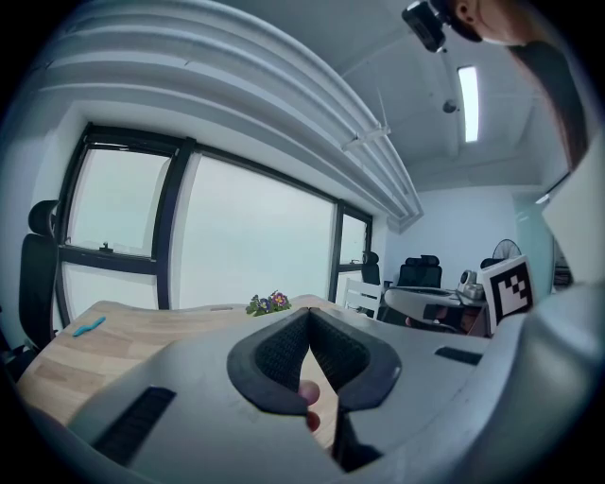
Which one is closer to the lens, the spot at (249, 272) or the spot at (307, 192), in this image? The spot at (249, 272).
how far is it the spot at (307, 192) to the spot at (368, 257)
Measure in metres. 0.99 m.
does the spot at (402, 124) sit closer to the lens than the spot at (282, 285) does
Reply YES or NO. NO.
